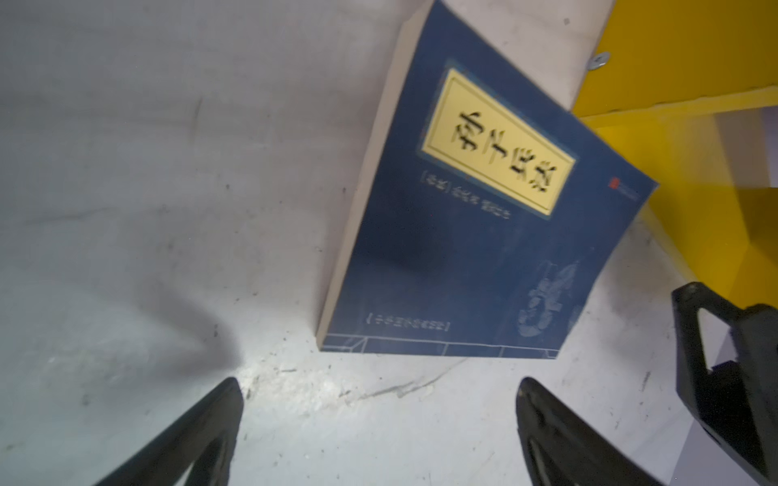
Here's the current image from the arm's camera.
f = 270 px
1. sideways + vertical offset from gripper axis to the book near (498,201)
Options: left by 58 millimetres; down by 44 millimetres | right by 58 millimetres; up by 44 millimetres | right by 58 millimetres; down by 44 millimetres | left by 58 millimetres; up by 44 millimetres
right by 58 millimetres; up by 44 millimetres
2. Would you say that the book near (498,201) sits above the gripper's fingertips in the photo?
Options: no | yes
yes
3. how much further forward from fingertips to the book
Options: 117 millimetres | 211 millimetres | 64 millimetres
64 millimetres
